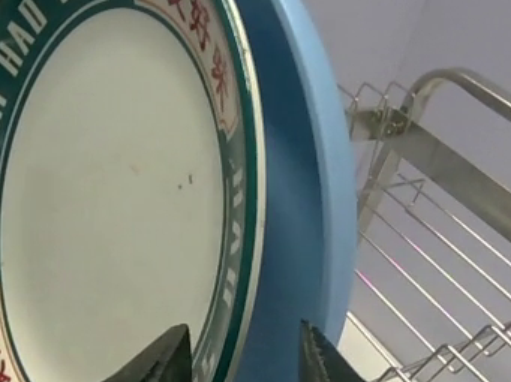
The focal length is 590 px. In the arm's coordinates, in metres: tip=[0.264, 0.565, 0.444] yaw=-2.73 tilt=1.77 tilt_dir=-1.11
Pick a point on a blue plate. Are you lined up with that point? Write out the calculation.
Blue plate: pixel (309, 205)
Going straight down, the gripper lands at: (242, 339)
Gap right in the picture ≈ 0.009 m
Gap up in the picture ≈ 0.021 m
Picture right, in the arm's axes = (cos(yaw), sin(yaw)) = (cos(-2.73), sin(-2.73)) = (-0.916, -0.400)
Picture up, in the arm's axes = (-sin(yaw), cos(yaw)) = (0.400, -0.916)
Move = gap right × picture right + gap up × picture up = 0.009 × (-0.916, -0.400) + 0.021 × (0.400, -0.916) = (0.000, -0.023) m
Target = tip + move = (0.264, 0.565) + (0.000, -0.023) = (0.264, 0.542) m
Length of the move = √(0.000² + (-0.023)²) = 0.023 m
Lined up (within 0.02 m)? 0.023 ≥ 0.02, so no
